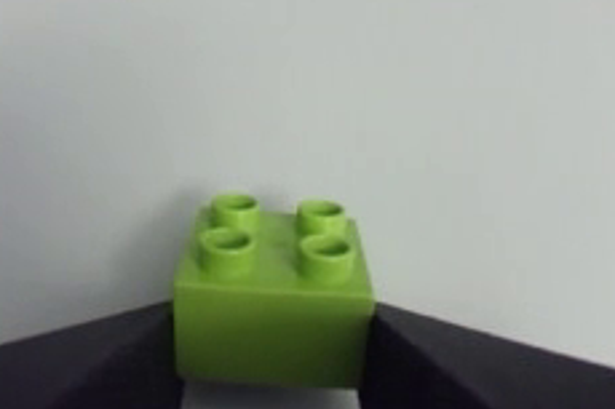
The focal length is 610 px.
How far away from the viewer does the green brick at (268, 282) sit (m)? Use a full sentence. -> Looking through the camera, the green brick at (268, 282) is about 0.103 meters away.
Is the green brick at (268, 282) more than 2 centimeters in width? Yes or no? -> yes
